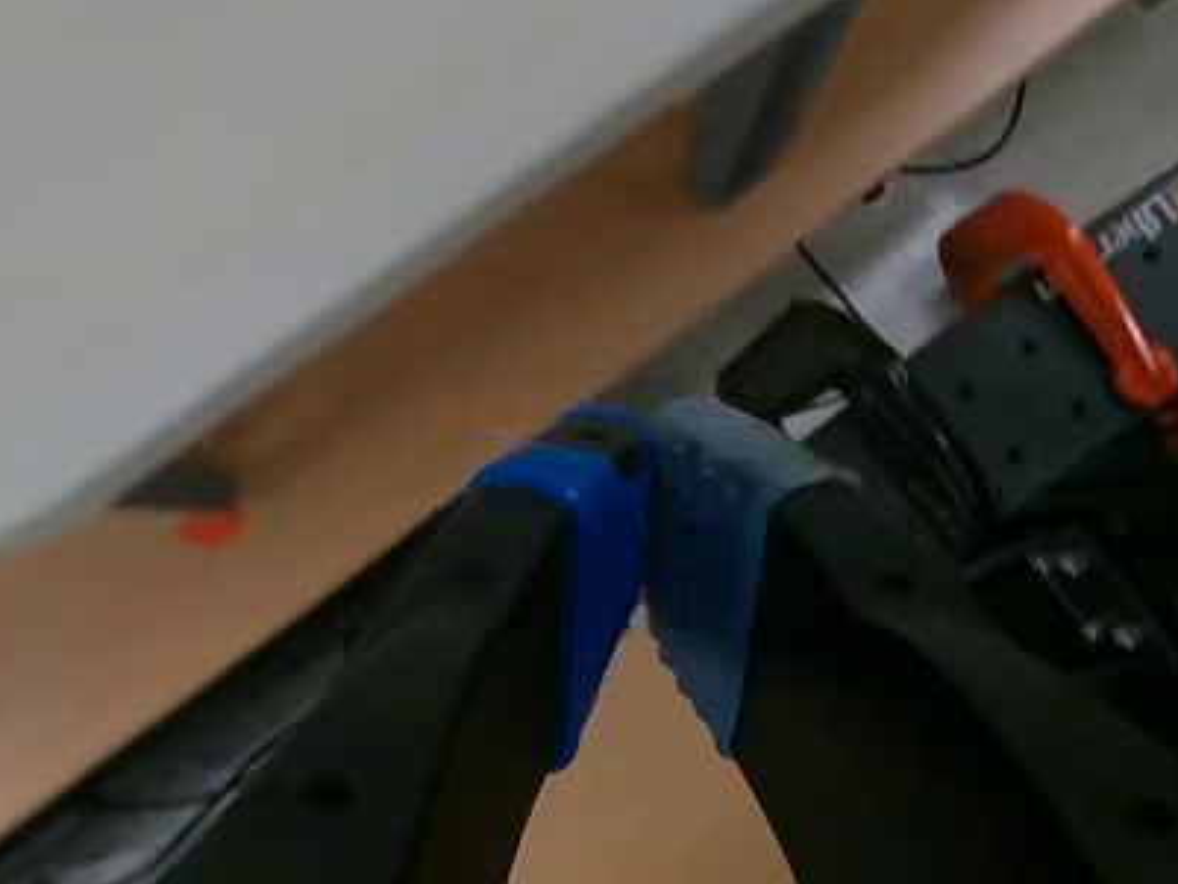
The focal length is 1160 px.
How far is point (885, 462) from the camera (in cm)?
43.9
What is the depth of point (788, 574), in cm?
10.2
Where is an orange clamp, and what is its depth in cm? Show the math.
Position in the image: (1047, 262)
Endpoints: (956, 224), (1171, 350)
Apparent size = √((1171 − 956)² + (350 − 224)²) = 249 px
True size ≈ 9.8 cm
Distance = focal length × true size ÷ apparent size = 1160 × 9.8 ÷ 249 = 45.7 cm
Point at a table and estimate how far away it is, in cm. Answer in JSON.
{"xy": [183, 42], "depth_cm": 25.0}
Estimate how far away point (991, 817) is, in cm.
7.3
